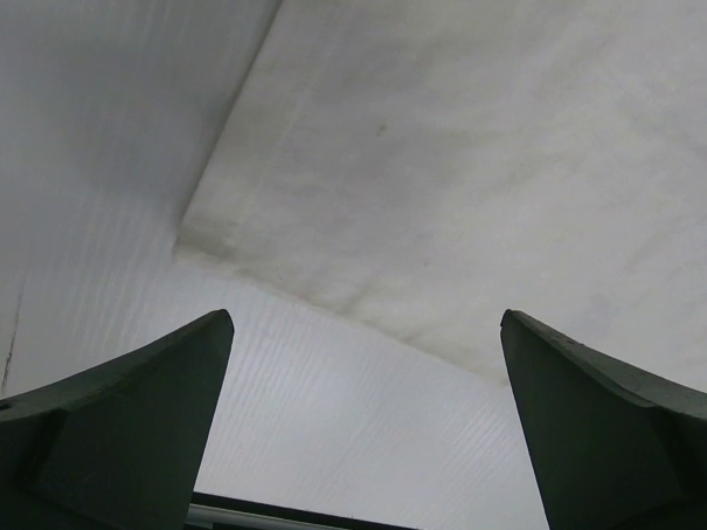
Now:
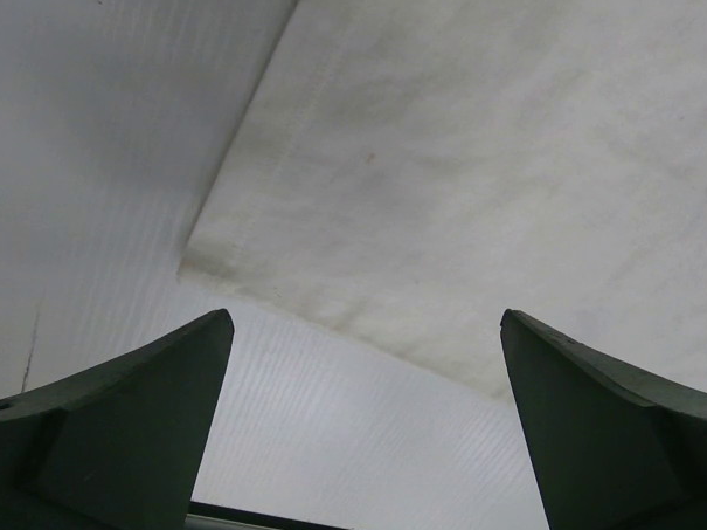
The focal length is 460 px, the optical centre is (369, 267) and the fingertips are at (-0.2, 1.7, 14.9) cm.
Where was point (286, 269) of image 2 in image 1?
[289, 249]
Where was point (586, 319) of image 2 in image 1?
[599, 304]
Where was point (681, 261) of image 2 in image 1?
[700, 245]
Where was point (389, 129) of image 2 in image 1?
[402, 98]
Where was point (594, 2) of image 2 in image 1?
out of view
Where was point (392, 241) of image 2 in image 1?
[401, 220]
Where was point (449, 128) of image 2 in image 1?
[466, 98]
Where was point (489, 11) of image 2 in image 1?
out of view
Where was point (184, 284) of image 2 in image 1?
[180, 263]
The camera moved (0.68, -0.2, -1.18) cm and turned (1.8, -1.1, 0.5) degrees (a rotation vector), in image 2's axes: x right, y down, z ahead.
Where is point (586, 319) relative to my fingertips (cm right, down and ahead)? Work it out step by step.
In image 1: (599, 304)
Lens distortion: small
Without the rotation = (599, 304) rotated by (-1.8, 1.1, -0.5) degrees = (611, 317)
Parallax in x = 611 - 586 = 25 px
Pixels from centre = 611 - 369 = 242 px
Depth = (focal length * move right - pixels from centre * move ahead) / parallax = (460 * 0.68 - 242 * (-1.18)) / 25 = (312.8 - (-285.56)) / 25 = 598.36 / 25 = 23.9 cm
Right of the camera = (x - centre x) * depth / focal length = (586 - 369) * 23.9 / 460 = 11.3 cm
Down from the camera = (y - centre y) * depth / focal length = (319 - 267) * 23.9 / 460 = 2.7 cm
From the fingertips = (right, down, depth) - fingertips = (11.3, 2.7, 23.9) - (-0.2, 1.7, 14.9) = (11.5, 1.0, 9.0) cm
Would the fingertips close on that exact spot? no
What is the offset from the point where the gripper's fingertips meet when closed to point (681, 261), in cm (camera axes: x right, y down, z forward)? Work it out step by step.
In image 1: (700, 245)
Lens distortion: small
Without the rotation = (700, 245) rotated by (-1.8, 1.1, -0.5) degrees = (713, 256)
Parallax in x = 713 - 681 = 32 px
Pixels from centre = 713 - 369 = 344 px
Depth = (focal length * move right - pixels from centre * move ahead) / parallax = (460 * 0.68 - 344 * (-1.18)) / 32 = (312.8 - (-405.92)) / 32 = 718.72 / 32 = 22.5 cm
Right of the camera ~ 15.5 cm
Down from the camera ~ -0.3 cm
From the fingertips = (right, down, depth) - fingertips = (15.5, -0.3, 22.5) - (-0.2, 1.7, 14.9) = (15.7, -2.0, 7.6) cm
Would the fingertips close on that exact spot? no
